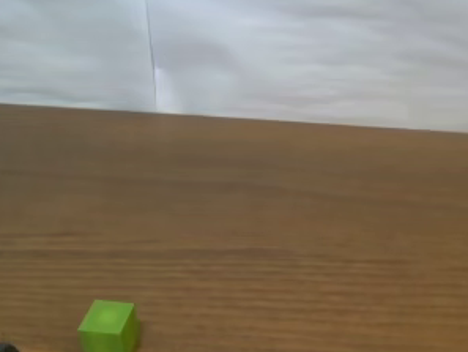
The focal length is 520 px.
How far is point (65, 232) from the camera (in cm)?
43.7
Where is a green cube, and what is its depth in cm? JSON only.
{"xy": [107, 329], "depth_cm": 30.8}
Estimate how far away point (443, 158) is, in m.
0.567
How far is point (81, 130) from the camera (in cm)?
61.1
